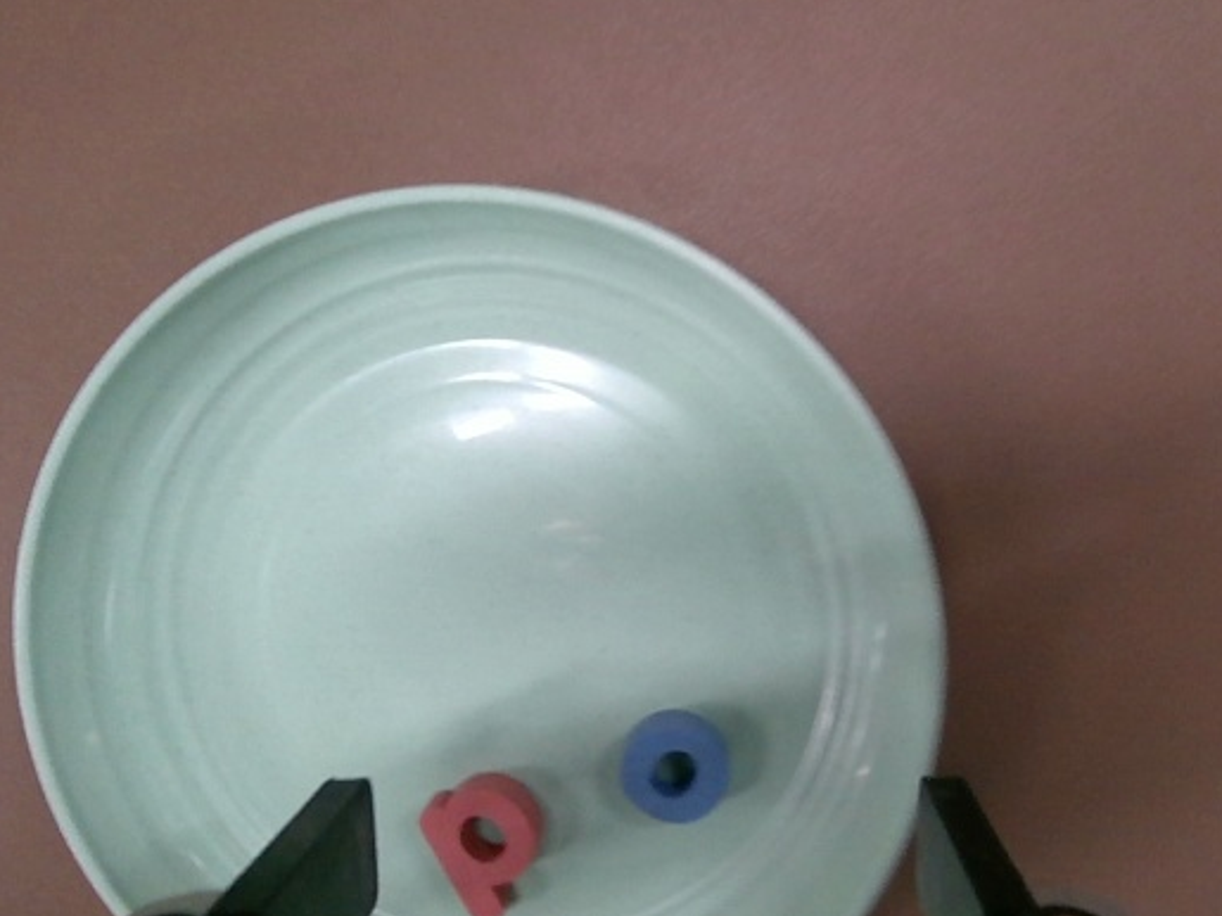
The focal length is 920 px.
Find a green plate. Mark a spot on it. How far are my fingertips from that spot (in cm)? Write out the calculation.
Where the fingertips would meet: pixel (649, 796), depth ≈ 16.4 cm
Green plate: pixel (250, 466), depth ≈ 21.0 cm
Ahead = object depth - fingertip depth = 21.0 - 16.4 = 4.6 cm
Right of the fingertips ≈ -9.5 cm
Down from the fingertips ≈ -5.8 cm
Total distance = √(ahead² + right² + down²) = √(4.6² + (-9.5)² + (-5.8)²) = 12.0 cm
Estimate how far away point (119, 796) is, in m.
0.20
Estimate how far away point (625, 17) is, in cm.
20.5
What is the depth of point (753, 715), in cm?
21.1
